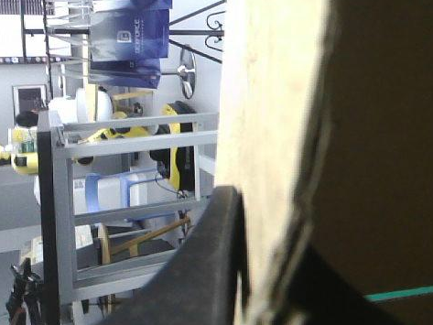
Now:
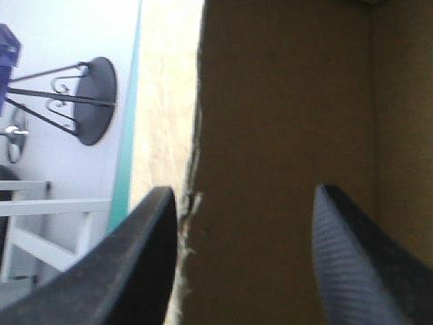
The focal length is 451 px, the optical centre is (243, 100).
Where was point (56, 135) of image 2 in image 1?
[218, 69]
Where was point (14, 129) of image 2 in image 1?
[183, 68]
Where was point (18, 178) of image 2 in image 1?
[195, 111]
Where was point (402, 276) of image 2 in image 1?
on the gripper
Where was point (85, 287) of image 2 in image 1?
on the gripper
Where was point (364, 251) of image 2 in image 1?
on the gripper
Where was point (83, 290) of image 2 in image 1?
on the gripper
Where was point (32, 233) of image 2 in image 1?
[214, 159]
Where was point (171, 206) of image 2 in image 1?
on the gripper
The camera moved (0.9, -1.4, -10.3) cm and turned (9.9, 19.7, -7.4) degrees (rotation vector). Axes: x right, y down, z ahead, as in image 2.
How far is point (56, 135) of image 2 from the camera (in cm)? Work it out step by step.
Match in image 1: (218, 69)
Lens distortion: small
With the camera's turn undone = (218, 69) rotated by (-9.9, -19.7, 7.4) degrees = (52, 134)
Parallax in x = 52 - 56 = -4 px, too small to triangulate
Depth by eye ≈ 294.0 cm
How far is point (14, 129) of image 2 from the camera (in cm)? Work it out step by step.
Match in image 1: (183, 68)
Lens distortion: small
With the camera's turn undone = (183, 68) rotated by (-9.9, -19.7, 7.4) degrees = (10, 128)
Parallax in x = 10 - 14 = -4 px, too small to triangulate
Depth by eye ≈ 333.8 cm
